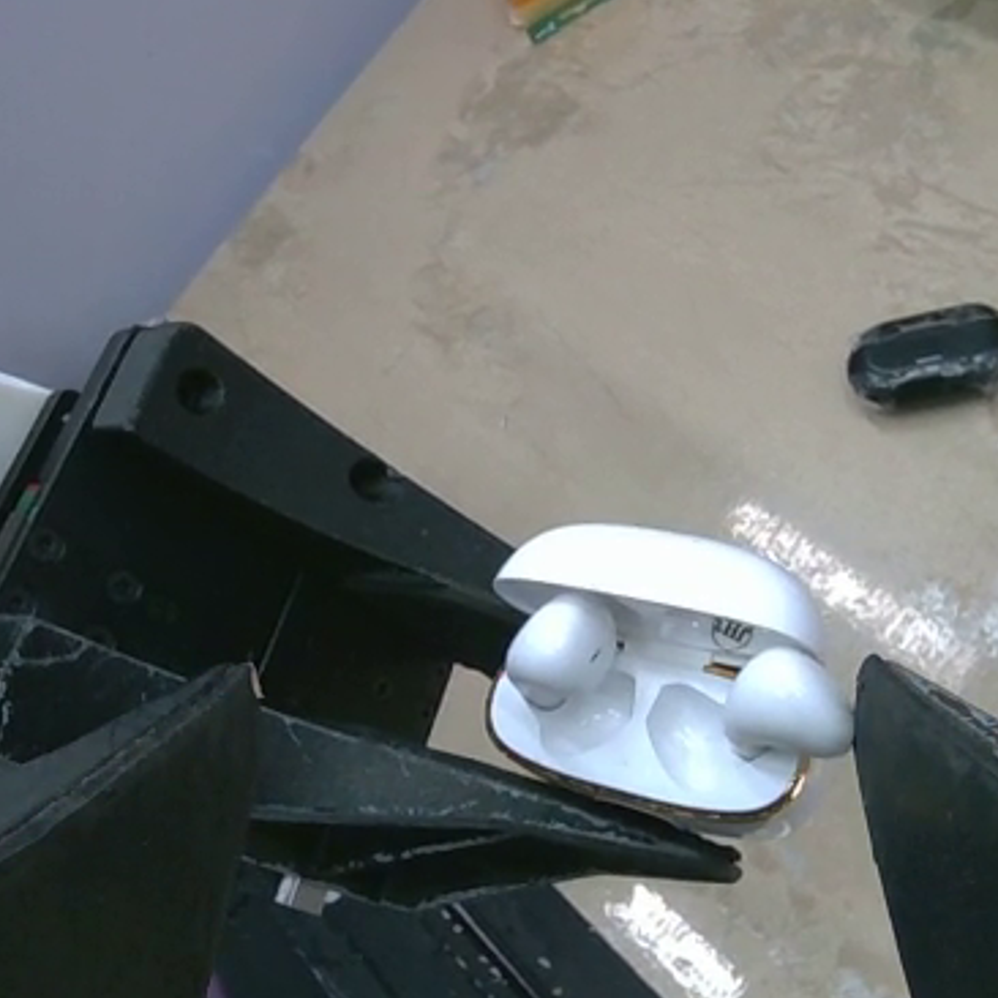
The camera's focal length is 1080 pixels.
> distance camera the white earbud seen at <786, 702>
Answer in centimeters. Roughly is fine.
About 15 cm
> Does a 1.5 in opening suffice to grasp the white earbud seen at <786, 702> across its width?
Yes
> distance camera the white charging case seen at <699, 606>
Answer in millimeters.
About 150 mm
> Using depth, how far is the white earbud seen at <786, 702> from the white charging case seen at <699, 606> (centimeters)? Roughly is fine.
About 2 cm
